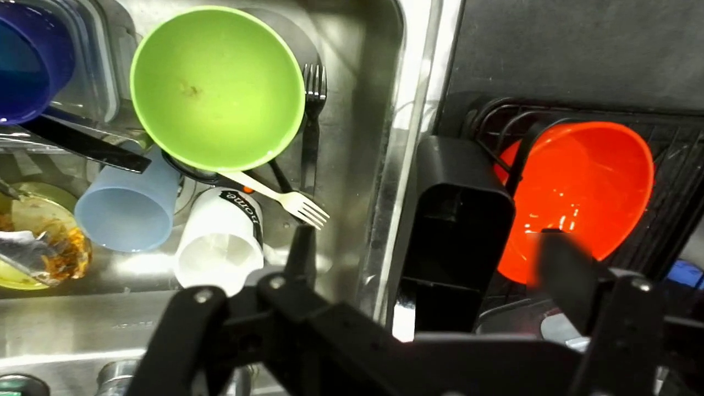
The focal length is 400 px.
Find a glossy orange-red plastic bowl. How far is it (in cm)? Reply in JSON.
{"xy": [585, 186], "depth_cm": 34.8}
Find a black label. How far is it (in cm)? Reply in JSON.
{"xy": [231, 196], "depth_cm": 46.2}
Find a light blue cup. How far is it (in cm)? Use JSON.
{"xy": [123, 213], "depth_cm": 42.6}
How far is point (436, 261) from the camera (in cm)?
28.6
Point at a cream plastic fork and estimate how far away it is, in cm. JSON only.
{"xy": [297, 204], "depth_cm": 50.3}
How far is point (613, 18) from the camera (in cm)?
34.4
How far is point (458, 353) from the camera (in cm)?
8.9
